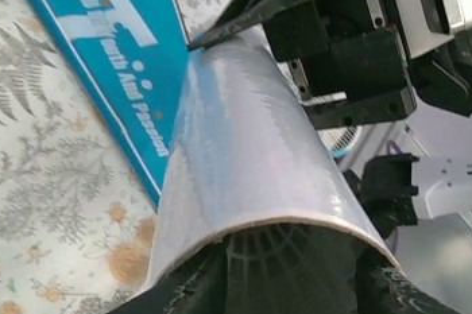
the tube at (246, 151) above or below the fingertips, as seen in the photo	Above.
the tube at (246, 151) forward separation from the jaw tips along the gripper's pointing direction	0.028m.
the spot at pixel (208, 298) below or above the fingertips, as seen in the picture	Below.
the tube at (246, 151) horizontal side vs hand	Left.
